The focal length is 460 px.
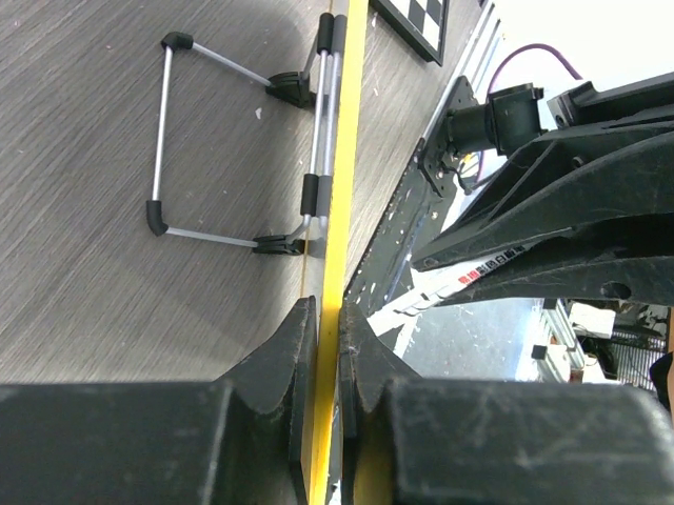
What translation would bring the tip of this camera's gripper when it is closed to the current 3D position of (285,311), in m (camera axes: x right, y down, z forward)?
(-0.043, 0.036, 0.271)

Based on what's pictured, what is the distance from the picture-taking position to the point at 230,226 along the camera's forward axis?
0.380 meters

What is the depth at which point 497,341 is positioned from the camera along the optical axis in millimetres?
762

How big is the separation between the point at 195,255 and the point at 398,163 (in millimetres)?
305

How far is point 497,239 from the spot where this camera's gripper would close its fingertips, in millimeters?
75

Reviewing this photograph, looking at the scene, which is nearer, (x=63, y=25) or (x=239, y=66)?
(x=63, y=25)

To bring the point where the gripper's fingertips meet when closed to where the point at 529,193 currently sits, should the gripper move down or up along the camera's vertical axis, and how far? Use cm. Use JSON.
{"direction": "up", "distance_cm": 4.3}

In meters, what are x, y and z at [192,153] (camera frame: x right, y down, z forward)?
(-0.114, -0.078, 0.355)

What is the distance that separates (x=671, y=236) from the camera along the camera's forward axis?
0.147 m

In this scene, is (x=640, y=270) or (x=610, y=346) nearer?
(x=640, y=270)

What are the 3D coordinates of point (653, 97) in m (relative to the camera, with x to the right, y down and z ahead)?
(0.110, -0.054, 0.158)

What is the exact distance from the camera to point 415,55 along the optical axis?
1.971 feet

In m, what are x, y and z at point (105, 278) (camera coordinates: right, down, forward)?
(-0.157, 0.017, 0.305)

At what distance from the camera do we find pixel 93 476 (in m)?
0.030

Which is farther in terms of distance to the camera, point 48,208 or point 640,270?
point 48,208

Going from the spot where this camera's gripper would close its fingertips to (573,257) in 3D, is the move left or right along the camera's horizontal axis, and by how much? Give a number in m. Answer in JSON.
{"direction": "right", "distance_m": 0.090}

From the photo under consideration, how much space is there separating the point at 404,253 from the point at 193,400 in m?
0.544

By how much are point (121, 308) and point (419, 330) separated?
379mm

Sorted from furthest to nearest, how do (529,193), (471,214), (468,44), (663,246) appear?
(468,44) > (471,214) > (529,193) > (663,246)

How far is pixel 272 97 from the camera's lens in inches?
16.42

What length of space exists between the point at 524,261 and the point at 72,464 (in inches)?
7.04

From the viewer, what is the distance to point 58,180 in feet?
0.936

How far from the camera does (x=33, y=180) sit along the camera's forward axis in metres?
0.275

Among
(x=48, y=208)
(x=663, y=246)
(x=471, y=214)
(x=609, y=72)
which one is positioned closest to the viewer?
(x=663, y=246)

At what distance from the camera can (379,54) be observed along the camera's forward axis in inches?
21.42

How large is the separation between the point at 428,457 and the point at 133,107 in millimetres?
348

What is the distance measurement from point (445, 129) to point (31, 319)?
53.8 centimetres
